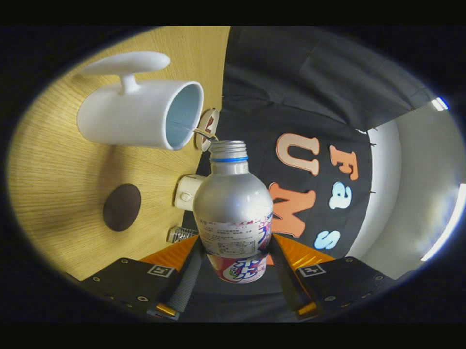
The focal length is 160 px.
distance from camera to the silver bottle at 234,205, in centimeters? Roughly is fine. Number only. 10
How broad is the silver bottle at 234,205, in centimeters? Roughly is fine. Number only. 6
